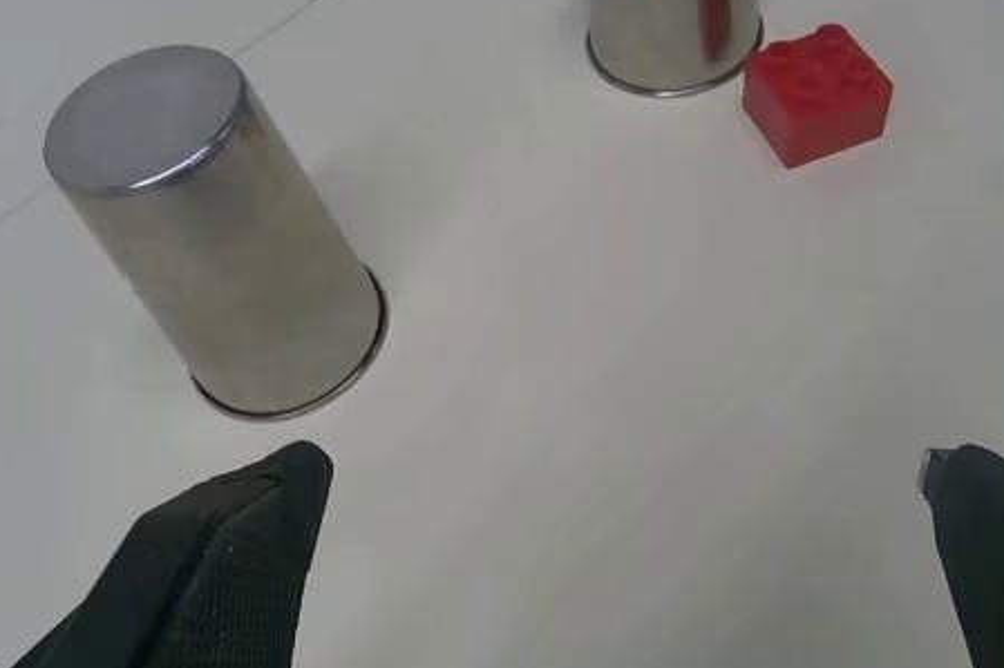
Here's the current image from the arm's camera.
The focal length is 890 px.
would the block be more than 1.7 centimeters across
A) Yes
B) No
A
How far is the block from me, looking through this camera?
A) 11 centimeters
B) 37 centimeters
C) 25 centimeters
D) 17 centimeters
C
